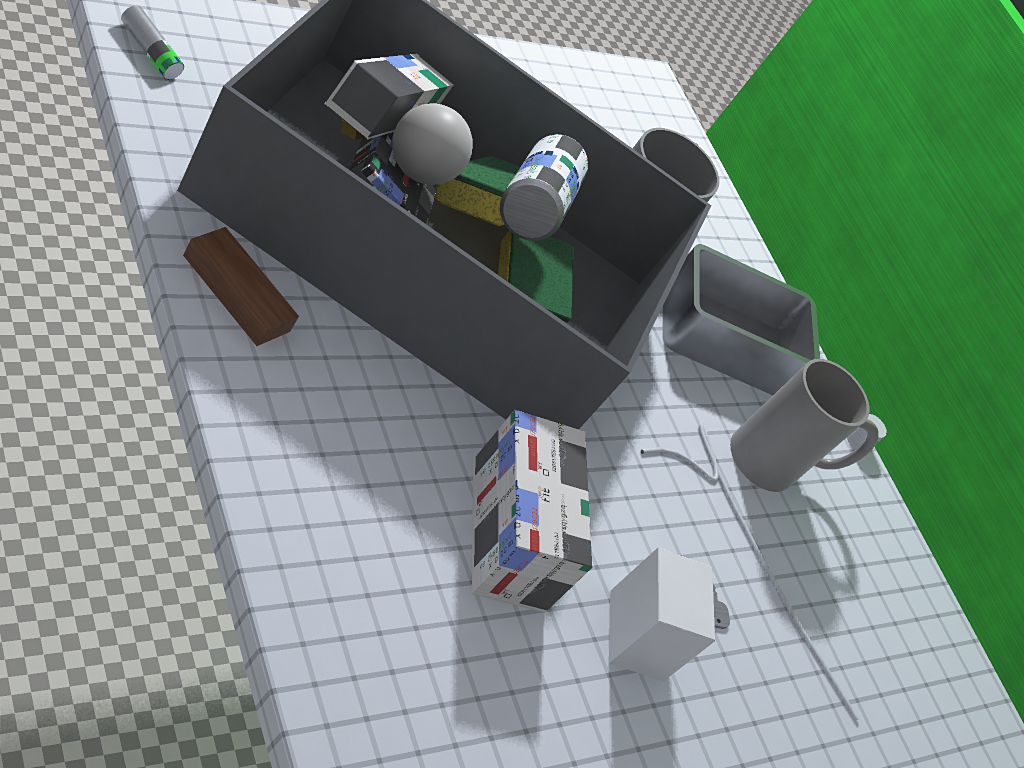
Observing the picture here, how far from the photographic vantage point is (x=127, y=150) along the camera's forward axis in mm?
1120

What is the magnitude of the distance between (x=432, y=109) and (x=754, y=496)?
447 mm

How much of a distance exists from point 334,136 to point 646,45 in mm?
2111

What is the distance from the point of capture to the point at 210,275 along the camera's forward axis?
1.069 metres

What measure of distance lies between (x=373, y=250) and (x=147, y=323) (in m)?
1.073

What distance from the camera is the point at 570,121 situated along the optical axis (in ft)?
4.097

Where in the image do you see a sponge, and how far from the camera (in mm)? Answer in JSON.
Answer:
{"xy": [540, 271], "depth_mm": 1225}

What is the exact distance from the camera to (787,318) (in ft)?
4.532

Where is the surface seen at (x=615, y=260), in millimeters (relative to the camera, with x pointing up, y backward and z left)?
(119, -1325, -100)

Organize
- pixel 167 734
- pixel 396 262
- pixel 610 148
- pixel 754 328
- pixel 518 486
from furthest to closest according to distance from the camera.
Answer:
pixel 167 734 > pixel 754 328 > pixel 610 148 > pixel 396 262 > pixel 518 486

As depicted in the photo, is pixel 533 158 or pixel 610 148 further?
pixel 610 148

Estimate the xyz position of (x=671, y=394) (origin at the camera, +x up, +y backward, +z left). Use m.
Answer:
(-0.010, -1.263, -0.147)

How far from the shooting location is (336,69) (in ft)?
4.277

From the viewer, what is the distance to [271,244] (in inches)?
44.06

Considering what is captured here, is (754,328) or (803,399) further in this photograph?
(754,328)

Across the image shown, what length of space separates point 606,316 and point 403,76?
29.7 cm

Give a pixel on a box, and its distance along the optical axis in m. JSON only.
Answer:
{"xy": [386, 92], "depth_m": 1.076}

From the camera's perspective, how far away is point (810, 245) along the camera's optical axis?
1630mm

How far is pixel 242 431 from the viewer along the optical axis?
1011 mm
